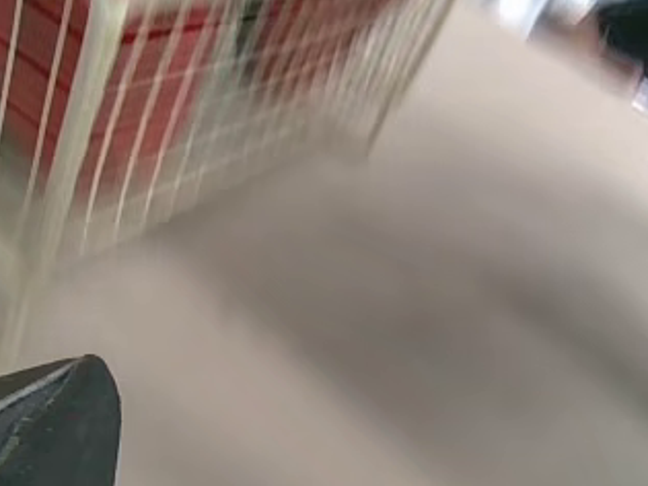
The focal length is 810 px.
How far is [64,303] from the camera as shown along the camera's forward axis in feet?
0.713

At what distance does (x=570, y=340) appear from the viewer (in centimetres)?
31.3

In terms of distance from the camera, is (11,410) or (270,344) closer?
(11,410)

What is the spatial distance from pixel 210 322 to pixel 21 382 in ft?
0.522

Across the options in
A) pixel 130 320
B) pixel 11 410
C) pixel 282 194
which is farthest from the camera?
pixel 282 194

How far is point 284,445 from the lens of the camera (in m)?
0.209

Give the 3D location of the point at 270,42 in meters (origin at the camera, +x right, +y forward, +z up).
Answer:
(-0.018, 0.286, 0.068)

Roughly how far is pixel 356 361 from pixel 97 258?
0.277ft

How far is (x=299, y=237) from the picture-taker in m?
0.296

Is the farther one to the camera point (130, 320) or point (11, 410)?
point (130, 320)

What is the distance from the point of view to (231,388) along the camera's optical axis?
219 millimetres

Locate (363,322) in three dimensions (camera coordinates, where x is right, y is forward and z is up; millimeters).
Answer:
(13, 269, -26)

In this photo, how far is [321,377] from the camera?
0.238 meters

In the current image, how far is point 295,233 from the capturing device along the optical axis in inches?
11.72

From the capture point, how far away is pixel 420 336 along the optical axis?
0.276 metres

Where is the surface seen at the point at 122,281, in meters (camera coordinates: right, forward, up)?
(-0.059, 0.235, -0.011)

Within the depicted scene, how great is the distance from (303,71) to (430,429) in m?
0.166

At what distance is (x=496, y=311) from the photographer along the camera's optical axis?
1.016ft

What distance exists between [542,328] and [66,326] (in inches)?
7.20

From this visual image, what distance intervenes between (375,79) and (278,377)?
0.632 ft

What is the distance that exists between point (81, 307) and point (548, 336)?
17.8 centimetres

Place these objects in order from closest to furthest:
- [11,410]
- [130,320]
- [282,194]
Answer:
[11,410] < [130,320] < [282,194]
